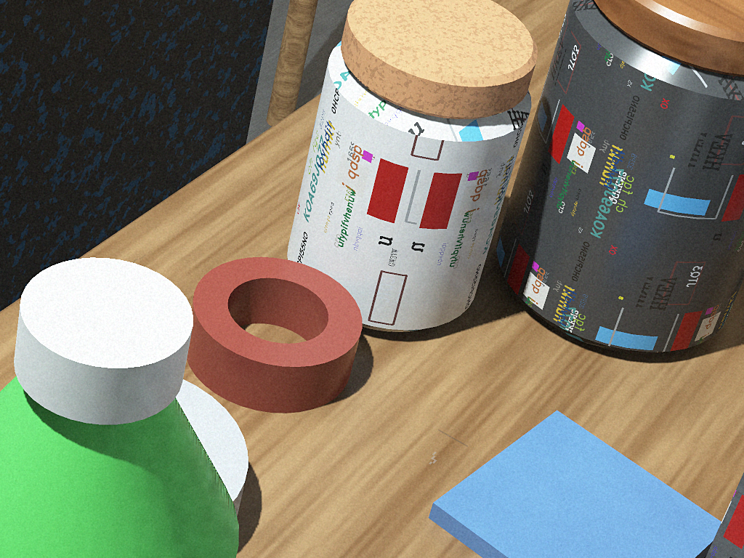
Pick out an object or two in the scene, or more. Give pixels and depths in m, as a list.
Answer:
- jar [413,155]: 0.553 m

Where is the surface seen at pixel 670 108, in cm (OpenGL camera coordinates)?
(9.1, 5.2, -55.6)

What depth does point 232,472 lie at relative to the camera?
1.666ft

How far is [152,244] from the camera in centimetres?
61.4

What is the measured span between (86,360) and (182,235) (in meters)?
0.318

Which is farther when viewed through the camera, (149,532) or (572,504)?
(572,504)

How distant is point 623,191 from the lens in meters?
0.577

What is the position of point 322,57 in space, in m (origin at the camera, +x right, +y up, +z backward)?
(-0.056, 0.250, -2.053)

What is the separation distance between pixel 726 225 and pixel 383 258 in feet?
0.365

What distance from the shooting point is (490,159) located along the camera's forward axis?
56.2 cm

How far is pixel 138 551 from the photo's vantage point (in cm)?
32.4

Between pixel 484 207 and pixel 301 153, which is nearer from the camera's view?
pixel 484 207

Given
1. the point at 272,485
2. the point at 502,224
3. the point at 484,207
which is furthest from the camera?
the point at 502,224

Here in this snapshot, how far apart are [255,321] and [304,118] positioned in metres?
0.129

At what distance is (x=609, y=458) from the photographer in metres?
0.565

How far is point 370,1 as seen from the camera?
22.30 inches

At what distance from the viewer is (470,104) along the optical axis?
54.6 centimetres

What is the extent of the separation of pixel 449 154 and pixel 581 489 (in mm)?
109
